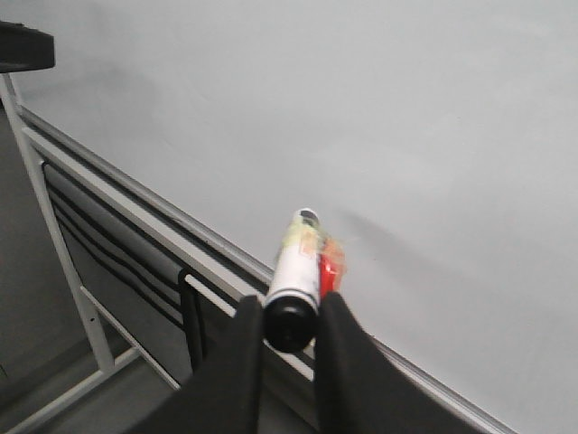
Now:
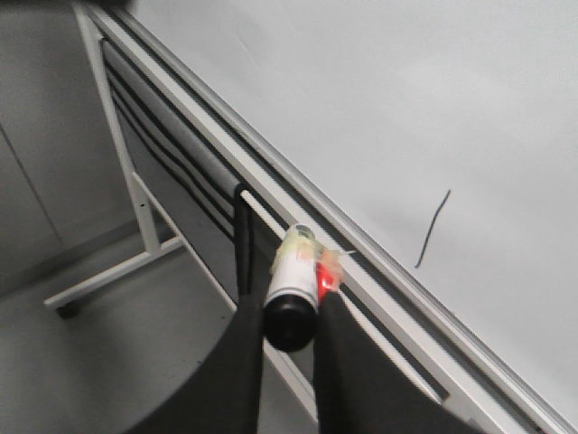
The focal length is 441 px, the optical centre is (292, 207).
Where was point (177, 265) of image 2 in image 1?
[134, 381]
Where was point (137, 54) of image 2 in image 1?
[77, 170]
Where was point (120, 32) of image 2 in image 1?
[60, 153]
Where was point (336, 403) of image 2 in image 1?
on the gripper
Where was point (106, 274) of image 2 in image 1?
[57, 402]
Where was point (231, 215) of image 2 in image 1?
[178, 302]
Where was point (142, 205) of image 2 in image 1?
[91, 320]
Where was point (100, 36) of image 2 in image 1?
[41, 161]
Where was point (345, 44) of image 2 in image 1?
[245, 131]
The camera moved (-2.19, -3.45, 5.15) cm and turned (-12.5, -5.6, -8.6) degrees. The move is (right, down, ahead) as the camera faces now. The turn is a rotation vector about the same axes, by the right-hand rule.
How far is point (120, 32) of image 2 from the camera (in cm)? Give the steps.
Same point in image 1: (60, 153)
Lens distortion: small
Corrected for the turn = (60, 153) rotated by (12.5, 5.6, 8.6) degrees = (118, 24)
Parallax in y = 24 - 32 = -8 px, too small to triangulate
Depth ≈ 62.6 cm
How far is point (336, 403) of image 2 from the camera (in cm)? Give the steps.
Same point in image 1: it moves with the camera, so can't triangulate
Depth ≈ 8.0 cm
